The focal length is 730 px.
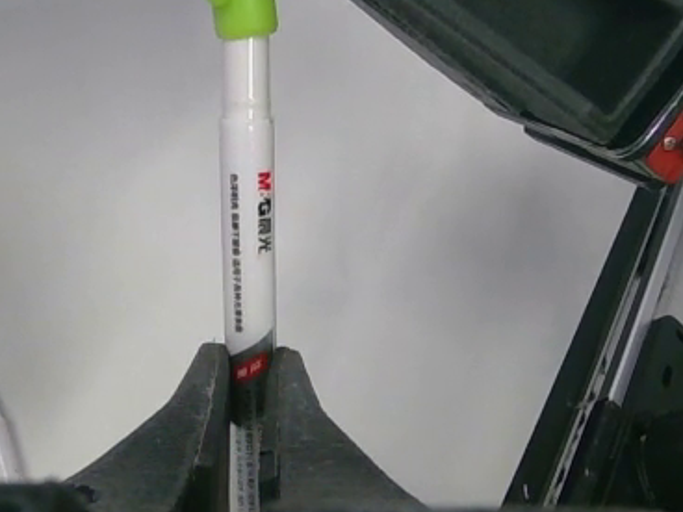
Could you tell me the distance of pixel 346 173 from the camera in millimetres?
384

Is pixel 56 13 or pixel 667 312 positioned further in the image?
pixel 667 312

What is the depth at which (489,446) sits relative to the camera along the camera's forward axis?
0.364 m

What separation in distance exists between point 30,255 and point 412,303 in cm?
18.6

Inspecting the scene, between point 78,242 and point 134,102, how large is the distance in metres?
0.078

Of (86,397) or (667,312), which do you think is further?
(667,312)

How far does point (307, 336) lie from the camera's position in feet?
1.092

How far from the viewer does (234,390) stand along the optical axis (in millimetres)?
134

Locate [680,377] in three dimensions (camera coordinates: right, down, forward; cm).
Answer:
(20.3, 7.3, 44.8)

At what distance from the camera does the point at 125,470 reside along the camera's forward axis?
0.274 ft

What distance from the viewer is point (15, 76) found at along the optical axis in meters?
0.306

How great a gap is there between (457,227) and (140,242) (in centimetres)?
18.4

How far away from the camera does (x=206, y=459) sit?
97 millimetres

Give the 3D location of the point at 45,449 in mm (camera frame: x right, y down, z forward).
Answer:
(-108, 71, 255)

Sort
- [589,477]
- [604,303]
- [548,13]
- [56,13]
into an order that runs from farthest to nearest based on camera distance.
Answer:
[604,303] > [589,477] > [56,13] > [548,13]

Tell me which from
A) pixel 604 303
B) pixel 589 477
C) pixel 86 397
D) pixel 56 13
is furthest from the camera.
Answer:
pixel 604 303

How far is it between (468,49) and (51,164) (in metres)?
0.229

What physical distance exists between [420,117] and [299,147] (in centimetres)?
9.1

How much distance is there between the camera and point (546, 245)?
444 mm

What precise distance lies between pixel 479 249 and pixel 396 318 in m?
0.079

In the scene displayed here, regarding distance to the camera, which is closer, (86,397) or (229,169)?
(229,169)

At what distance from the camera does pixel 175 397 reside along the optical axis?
0.365ft

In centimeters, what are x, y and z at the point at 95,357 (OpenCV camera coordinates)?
(-9.7, 4.0, 27.8)
